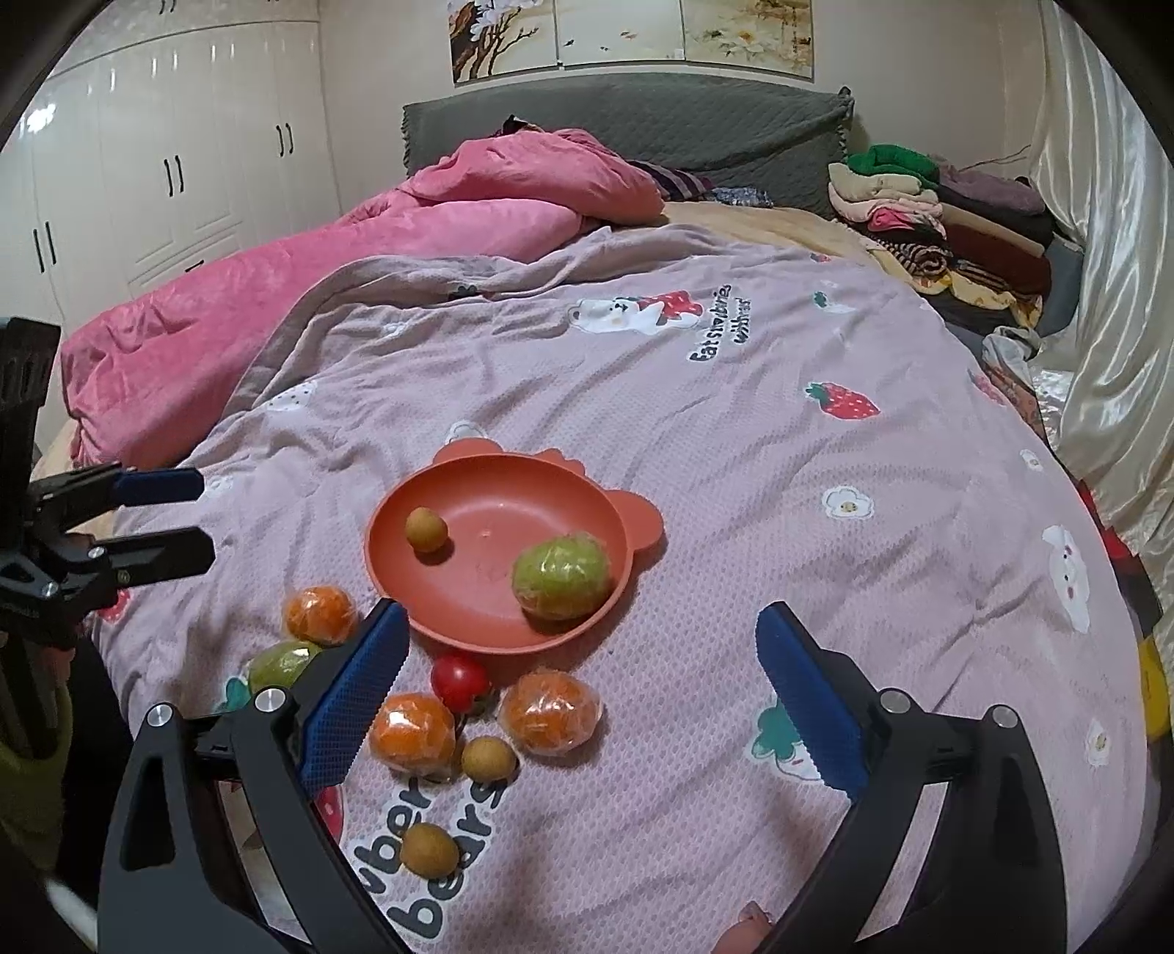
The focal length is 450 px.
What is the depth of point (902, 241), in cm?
104.6
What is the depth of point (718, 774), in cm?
15.2
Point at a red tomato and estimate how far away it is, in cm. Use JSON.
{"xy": [462, 684], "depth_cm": 18.7}
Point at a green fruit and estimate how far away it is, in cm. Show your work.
Pixel: (564, 574)
Edge pixels: (512, 589), (609, 568)
Size in pixels = sqrt((609 - 512)**2 + (589 - 568)**2) = 99 px
Real size ~ 4.8 cm
Distance = focal length * real size / size in pixels = 450 * 4.8 / 99 = 21.8 cm
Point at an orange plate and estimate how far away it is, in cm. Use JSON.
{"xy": [499, 501], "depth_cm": 28.6}
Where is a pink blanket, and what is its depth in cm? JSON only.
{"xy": [503, 210], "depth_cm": 66.8}
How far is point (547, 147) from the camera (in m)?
0.799
